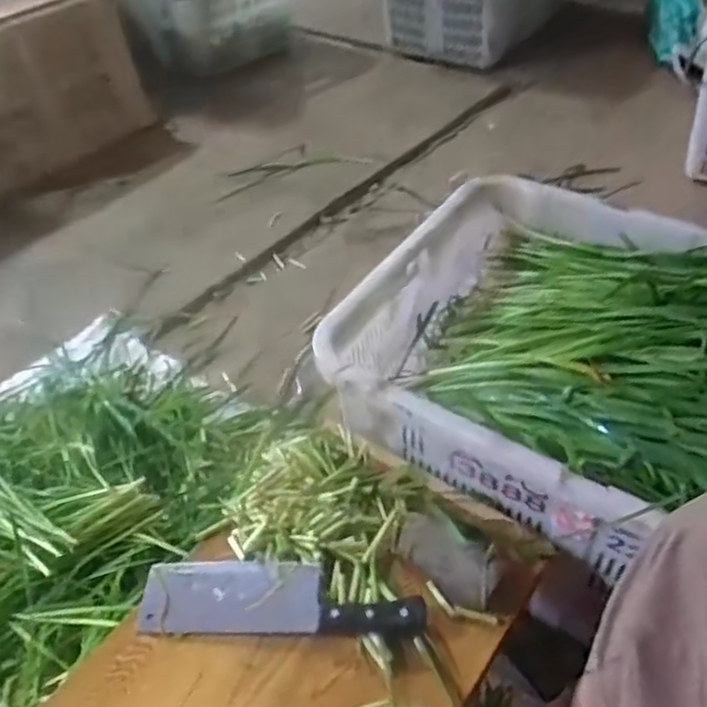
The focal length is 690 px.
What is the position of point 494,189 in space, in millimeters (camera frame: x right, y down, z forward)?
(220, -257, 1082)

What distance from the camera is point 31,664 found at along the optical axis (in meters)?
0.87

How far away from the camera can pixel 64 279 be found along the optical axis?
158.4 centimetres

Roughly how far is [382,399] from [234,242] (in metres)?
1.05

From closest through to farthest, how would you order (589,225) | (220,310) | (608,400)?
(608,400), (589,225), (220,310)

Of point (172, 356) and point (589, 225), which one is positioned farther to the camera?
point (172, 356)

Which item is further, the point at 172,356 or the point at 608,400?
the point at 172,356

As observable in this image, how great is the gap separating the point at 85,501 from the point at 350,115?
1.78m

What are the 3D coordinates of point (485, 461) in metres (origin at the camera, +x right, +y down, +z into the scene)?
(0.138, 0.114, 0.724)

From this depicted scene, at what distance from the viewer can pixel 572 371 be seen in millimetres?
765

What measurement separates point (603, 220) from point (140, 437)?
785 mm

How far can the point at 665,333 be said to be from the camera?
0.76 m

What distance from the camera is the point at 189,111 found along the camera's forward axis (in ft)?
7.83

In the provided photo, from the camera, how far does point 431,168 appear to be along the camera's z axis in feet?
6.47

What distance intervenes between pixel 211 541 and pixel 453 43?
218.4 cm

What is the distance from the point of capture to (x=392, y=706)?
61.1 cm

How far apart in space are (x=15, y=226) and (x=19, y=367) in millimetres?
659

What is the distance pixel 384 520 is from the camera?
730 millimetres

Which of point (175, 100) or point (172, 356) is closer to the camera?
point (172, 356)

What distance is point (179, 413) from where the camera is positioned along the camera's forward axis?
1.19m

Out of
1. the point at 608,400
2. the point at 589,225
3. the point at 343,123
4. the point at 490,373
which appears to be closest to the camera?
the point at 608,400

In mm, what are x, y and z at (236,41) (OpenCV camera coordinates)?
(-435, -1160, 2564)

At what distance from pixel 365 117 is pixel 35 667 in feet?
6.45
